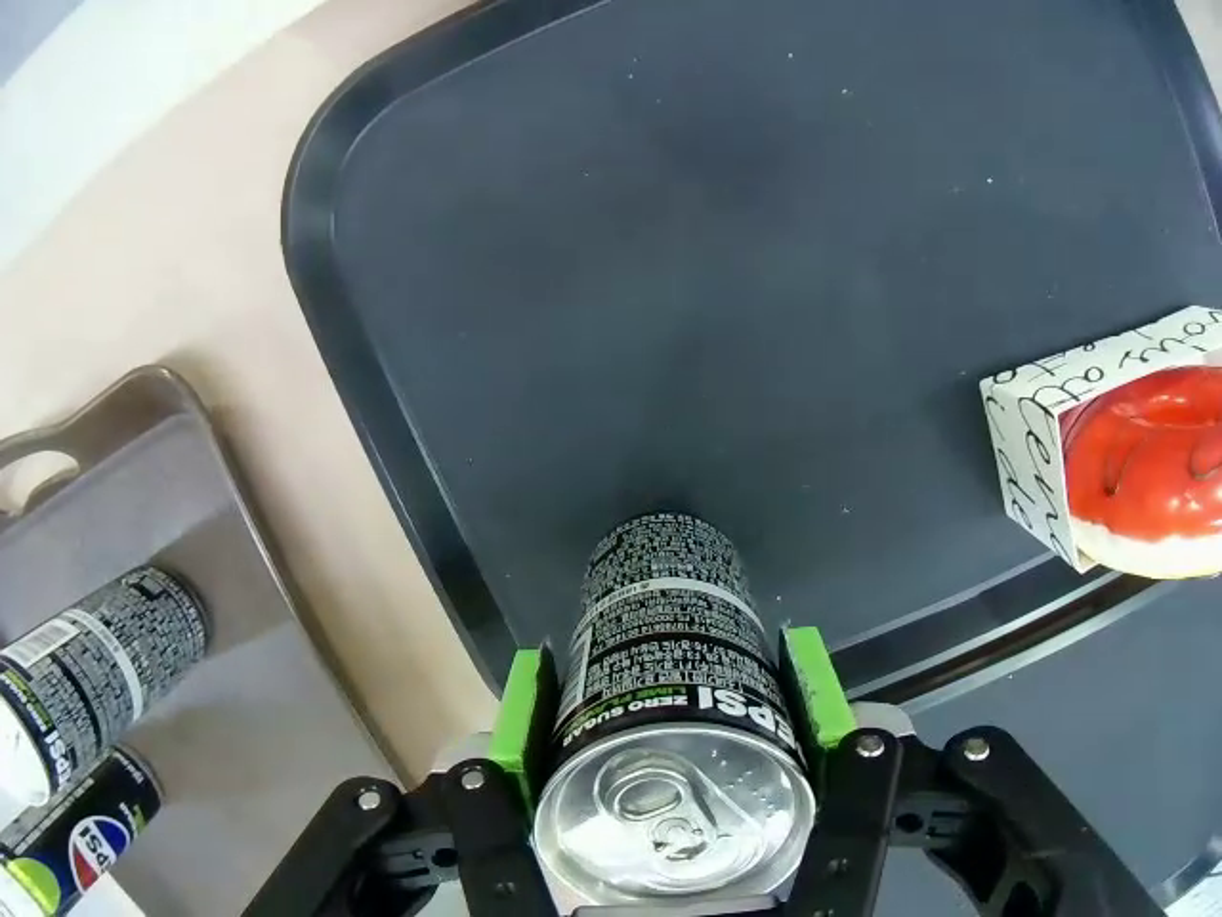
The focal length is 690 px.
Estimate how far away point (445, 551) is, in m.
0.241
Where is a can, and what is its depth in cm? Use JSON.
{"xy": [676, 793], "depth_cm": 10.4}
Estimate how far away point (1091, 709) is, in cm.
24.7
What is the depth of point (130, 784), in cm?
27.7
